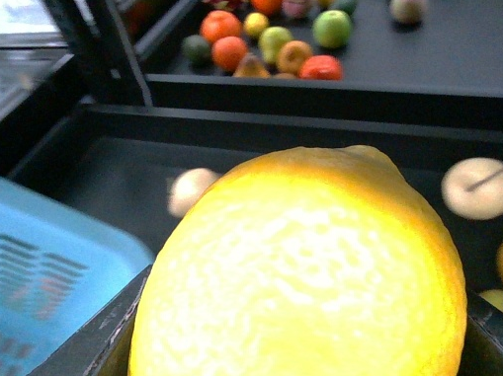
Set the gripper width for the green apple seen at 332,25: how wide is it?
8.6 centimetres
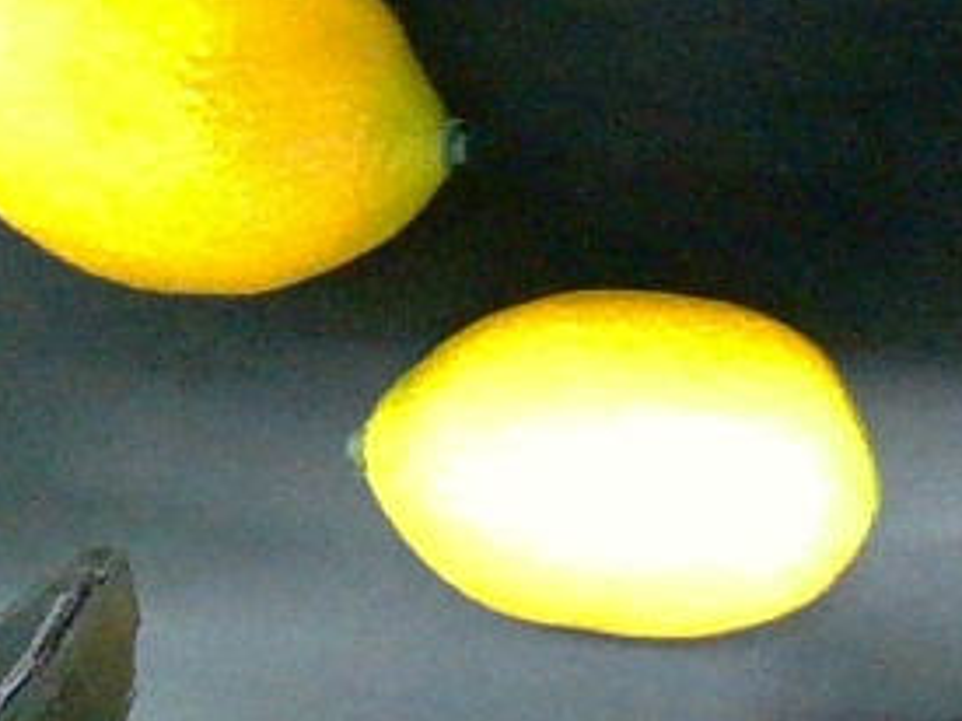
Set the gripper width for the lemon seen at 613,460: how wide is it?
5.4 centimetres
